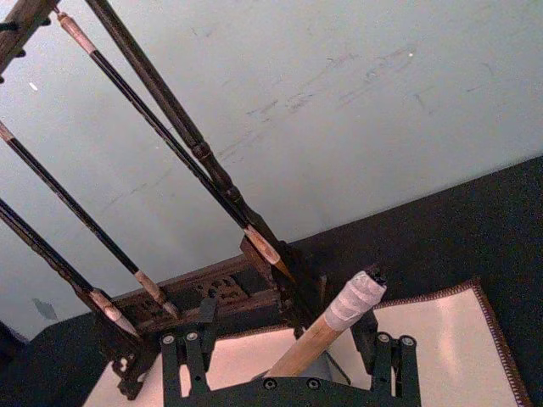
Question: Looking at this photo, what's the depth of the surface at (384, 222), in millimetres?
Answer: about 394 millimetres

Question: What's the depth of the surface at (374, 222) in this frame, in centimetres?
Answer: about 40.6 centimetres

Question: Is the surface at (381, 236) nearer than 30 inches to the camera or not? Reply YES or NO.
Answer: YES

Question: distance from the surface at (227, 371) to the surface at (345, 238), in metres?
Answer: about 0.203 metres

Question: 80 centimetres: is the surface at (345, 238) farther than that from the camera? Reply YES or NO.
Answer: NO

